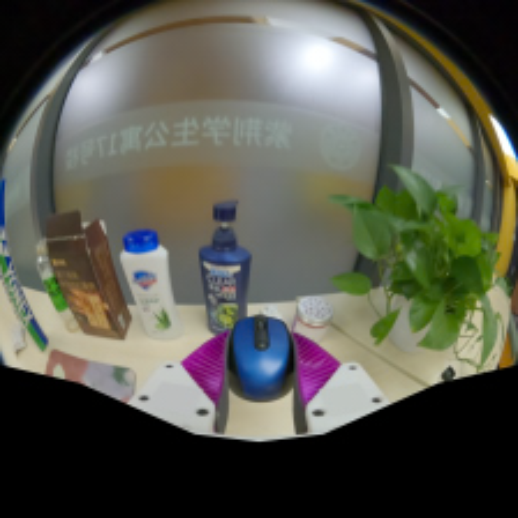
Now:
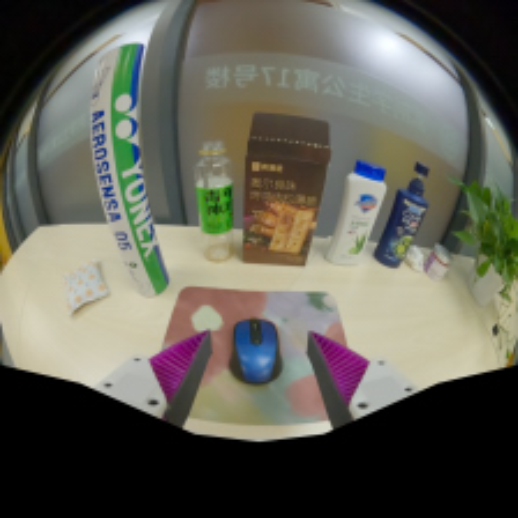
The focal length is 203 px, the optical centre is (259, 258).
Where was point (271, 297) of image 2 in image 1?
[90, 365]
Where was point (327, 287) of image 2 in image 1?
[131, 362]
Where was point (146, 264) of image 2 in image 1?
[29, 331]
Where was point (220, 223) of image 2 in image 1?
[58, 303]
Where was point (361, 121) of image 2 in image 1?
[189, 165]
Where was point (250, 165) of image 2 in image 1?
[52, 261]
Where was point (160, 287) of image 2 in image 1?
[42, 347]
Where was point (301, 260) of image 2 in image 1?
[117, 334]
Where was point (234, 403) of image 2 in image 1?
out of view
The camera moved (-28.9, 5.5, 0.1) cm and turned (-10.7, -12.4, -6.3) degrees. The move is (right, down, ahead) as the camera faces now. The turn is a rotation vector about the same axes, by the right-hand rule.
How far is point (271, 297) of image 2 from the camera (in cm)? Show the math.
In image 1: (90, 365)
Lens distortion: too large to triangulate
Estimated depth ≈ 31.3 cm
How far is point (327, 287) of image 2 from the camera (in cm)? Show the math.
In image 1: (131, 362)
Lens distortion: too large to triangulate
Estimated depth ≈ 33.7 cm
